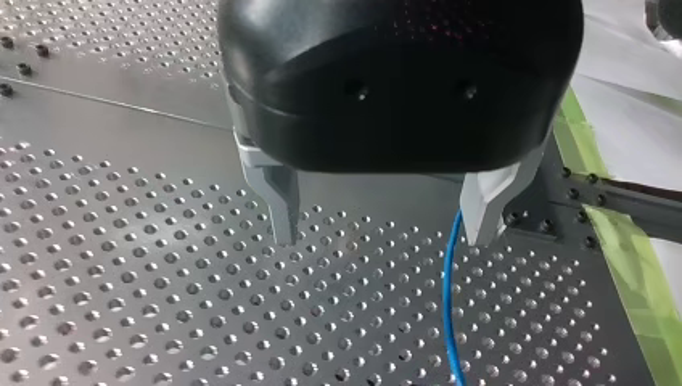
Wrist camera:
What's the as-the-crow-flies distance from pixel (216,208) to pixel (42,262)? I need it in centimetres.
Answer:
11.3
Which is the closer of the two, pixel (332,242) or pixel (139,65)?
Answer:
pixel (332,242)
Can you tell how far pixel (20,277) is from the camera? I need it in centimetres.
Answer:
29.0
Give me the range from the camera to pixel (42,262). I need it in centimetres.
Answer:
29.9
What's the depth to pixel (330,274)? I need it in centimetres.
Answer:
34.3
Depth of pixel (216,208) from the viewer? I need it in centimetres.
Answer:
35.9
